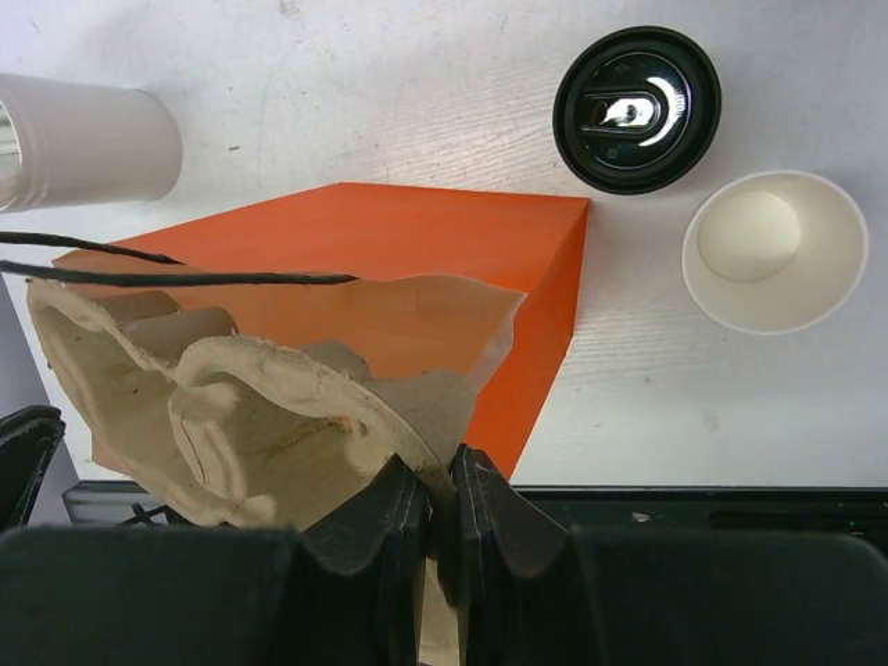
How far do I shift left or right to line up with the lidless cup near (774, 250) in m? right by 0.224 m
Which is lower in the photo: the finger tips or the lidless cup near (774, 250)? the finger tips
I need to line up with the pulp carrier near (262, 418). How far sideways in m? left by 0.050 m
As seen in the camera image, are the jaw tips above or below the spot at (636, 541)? above
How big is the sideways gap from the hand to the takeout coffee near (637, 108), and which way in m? right by 0.107 m
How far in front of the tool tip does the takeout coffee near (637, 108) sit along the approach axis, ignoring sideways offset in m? 0.195 m
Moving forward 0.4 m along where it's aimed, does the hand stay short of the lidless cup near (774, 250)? no
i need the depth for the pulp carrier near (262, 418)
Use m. 0.163 m
